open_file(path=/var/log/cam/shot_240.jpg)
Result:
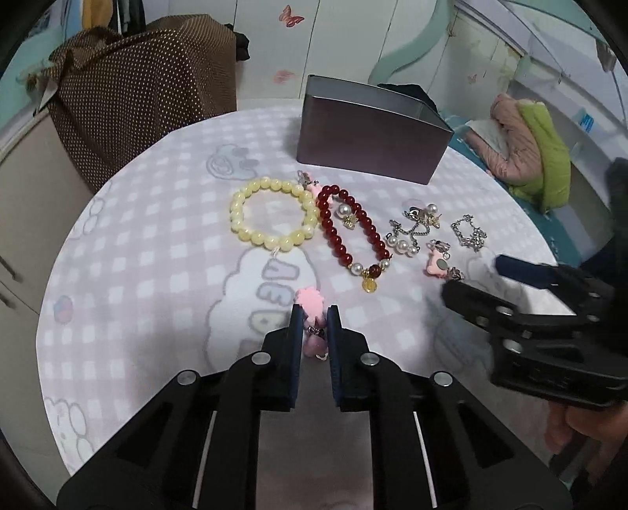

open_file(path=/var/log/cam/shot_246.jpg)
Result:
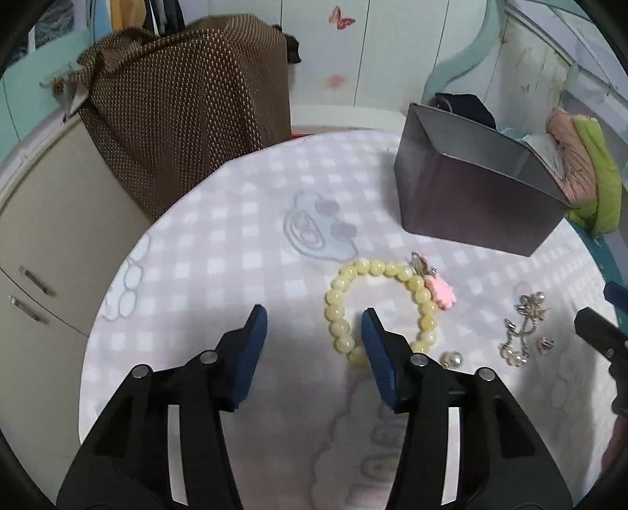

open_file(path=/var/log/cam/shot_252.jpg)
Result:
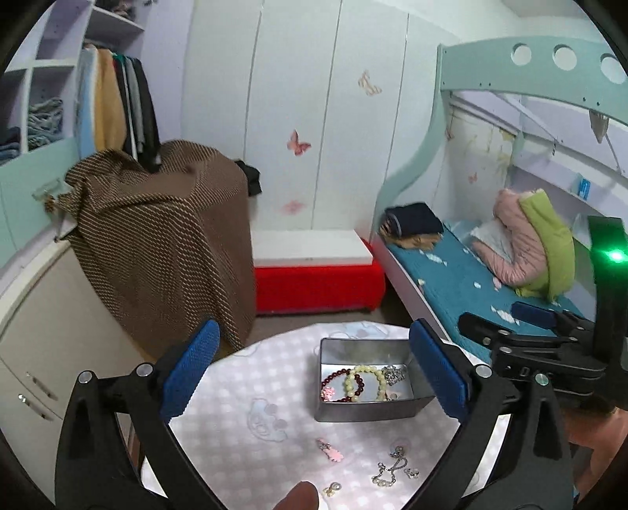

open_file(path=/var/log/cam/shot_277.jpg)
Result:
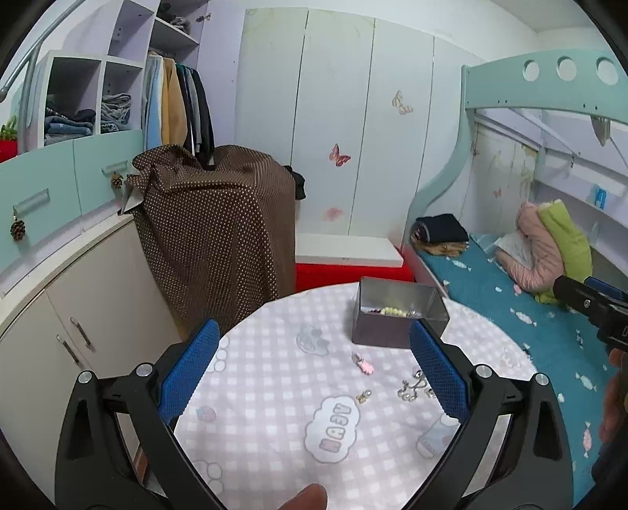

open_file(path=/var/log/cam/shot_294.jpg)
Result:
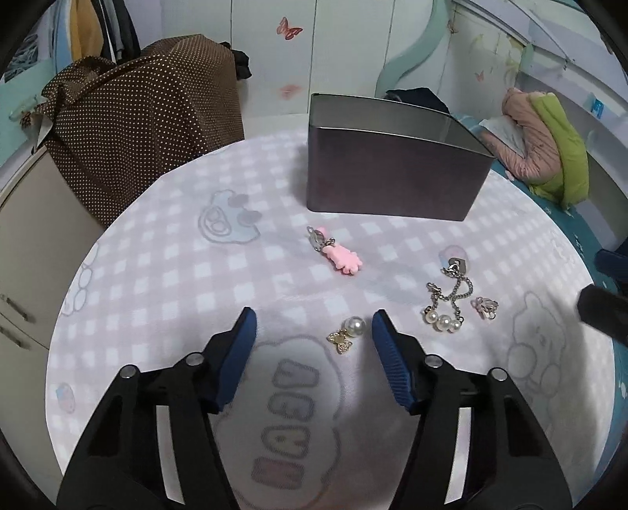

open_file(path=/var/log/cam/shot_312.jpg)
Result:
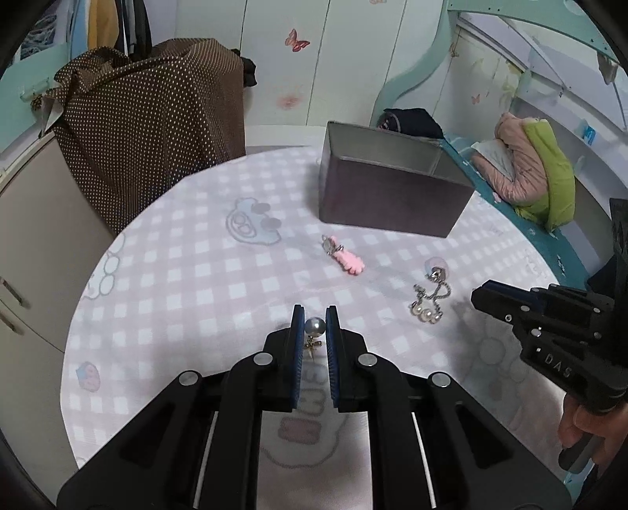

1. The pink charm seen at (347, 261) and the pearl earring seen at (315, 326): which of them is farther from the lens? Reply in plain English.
The farther one is the pink charm.
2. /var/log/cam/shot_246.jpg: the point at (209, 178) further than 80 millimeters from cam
yes
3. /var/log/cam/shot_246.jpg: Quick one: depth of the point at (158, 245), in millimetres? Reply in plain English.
I'd say 151 millimeters.
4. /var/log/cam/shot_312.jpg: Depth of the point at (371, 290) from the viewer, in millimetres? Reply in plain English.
Depth: 179 millimeters.
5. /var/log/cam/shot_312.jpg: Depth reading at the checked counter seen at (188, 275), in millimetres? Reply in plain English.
That's 165 millimeters.
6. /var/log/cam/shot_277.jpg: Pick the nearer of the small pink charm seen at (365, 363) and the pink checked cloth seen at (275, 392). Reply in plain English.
Should be the pink checked cloth.
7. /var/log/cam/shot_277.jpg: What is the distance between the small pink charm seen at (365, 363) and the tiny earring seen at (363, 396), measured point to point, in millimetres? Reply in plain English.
Close to 53 millimeters.
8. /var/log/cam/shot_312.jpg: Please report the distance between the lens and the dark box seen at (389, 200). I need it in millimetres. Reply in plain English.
Maybe 200 millimeters.
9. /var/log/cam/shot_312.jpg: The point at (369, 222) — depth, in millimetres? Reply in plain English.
Roughly 219 millimeters.
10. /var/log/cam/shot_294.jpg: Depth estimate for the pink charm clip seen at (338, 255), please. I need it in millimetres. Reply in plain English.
About 147 millimeters from the camera.
